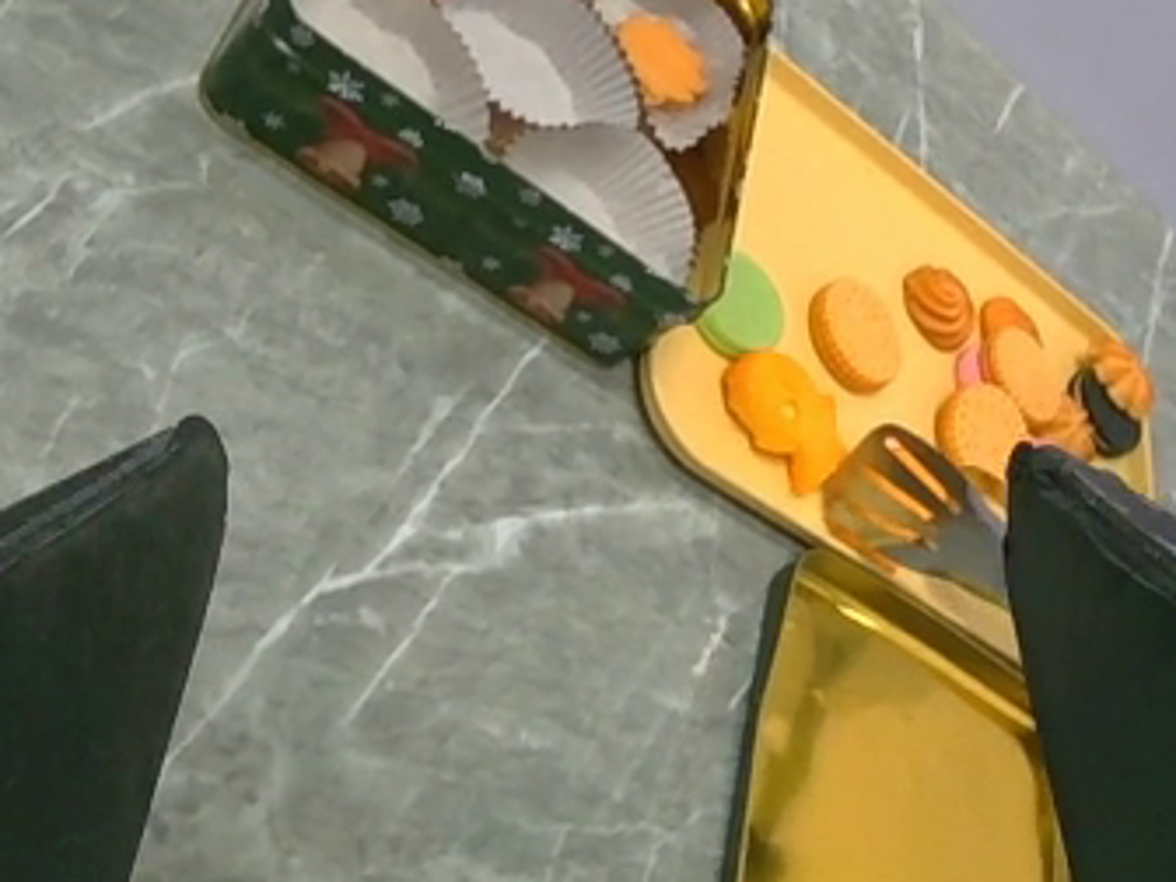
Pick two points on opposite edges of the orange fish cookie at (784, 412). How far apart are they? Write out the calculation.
Real span ≈ 5.6 cm
Opposite edges: (737, 357), (831, 466)
Span in the image = √((831 − 737)² + (466 − 357)²) = 144 px
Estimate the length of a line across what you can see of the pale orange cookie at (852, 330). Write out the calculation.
Real span ≈ 4.7 cm
Opposite edges: (839, 283), (869, 390)
Span in the image = √((869 − 839)² + (390 − 283)²) = 111 px
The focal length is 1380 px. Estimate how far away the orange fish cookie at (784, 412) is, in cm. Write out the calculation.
Distance = focal length × real span ÷ span in the image = 1380 × 5.6 ÷ 144 = 53.7 cm
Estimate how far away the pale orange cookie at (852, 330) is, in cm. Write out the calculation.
Distance = focal length × real span ÷ span in the image = 1380 × 4.7 ÷ 111 = 58.4 cm
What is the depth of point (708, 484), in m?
0.491
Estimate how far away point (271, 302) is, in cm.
40.1
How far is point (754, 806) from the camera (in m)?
0.438
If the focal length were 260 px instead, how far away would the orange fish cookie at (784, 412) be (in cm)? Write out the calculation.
Distance = focal length × real span ÷ span in the image = 260 × 5.6 ÷ 144 = 10.1 cm
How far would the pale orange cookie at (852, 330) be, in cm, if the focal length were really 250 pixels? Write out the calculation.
Distance = focal length × real span ÷ span in the image = 250 × 4.7 ÷ 111 = 10.6 cm
